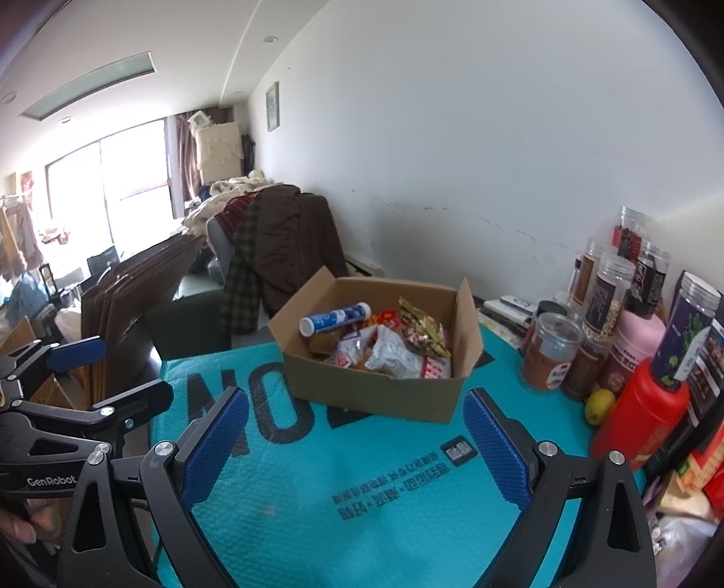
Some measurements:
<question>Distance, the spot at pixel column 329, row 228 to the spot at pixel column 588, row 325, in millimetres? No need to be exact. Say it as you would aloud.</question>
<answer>eight hundred seventy-six millimetres</answer>
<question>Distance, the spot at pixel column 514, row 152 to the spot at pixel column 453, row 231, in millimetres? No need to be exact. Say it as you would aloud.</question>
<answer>two hundred eighty-three millimetres</answer>
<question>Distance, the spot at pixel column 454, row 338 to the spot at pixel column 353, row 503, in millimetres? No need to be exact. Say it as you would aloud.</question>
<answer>three hundred five millimetres</answer>
